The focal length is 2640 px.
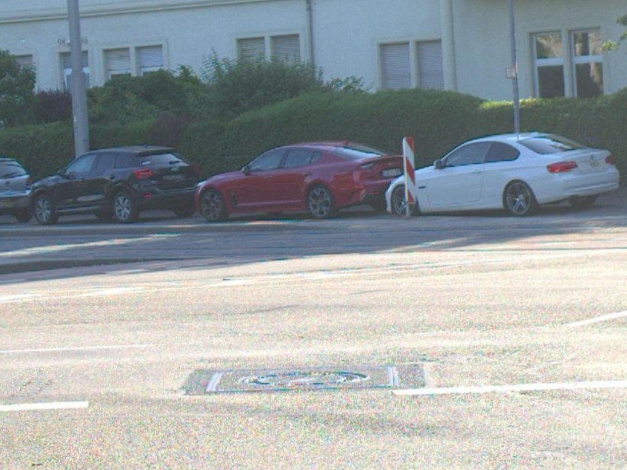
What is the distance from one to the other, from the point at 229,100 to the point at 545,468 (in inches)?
1959

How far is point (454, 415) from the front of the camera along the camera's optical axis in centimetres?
1242

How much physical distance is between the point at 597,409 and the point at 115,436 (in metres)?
2.33

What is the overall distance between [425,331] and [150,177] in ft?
119

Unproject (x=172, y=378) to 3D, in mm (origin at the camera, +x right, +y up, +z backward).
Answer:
(-779, -786, -14578)

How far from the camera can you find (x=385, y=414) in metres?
12.6

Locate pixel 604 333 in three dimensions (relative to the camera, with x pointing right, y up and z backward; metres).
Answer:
(1.79, -0.60, -16.32)

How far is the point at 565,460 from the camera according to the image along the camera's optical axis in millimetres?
10995

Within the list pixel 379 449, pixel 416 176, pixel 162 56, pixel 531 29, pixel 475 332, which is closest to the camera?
pixel 379 449

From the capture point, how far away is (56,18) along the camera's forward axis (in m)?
76.1

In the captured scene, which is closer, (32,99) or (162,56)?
(32,99)

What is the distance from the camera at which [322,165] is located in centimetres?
4935

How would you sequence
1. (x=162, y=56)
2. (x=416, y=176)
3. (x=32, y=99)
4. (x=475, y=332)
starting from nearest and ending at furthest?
(x=475, y=332) → (x=416, y=176) → (x=32, y=99) → (x=162, y=56)

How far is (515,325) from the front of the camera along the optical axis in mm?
17098

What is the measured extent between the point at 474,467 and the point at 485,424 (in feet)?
4.51

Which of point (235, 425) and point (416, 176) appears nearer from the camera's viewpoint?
point (235, 425)

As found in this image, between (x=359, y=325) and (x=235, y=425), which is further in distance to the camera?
(x=359, y=325)

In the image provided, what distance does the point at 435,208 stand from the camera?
40.8 m

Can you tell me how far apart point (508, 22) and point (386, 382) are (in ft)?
183

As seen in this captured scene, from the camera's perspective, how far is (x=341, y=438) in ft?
38.9

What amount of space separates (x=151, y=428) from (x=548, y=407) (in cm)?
193

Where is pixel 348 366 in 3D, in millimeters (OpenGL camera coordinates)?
(201, -737, -14942)

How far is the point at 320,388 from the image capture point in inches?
546
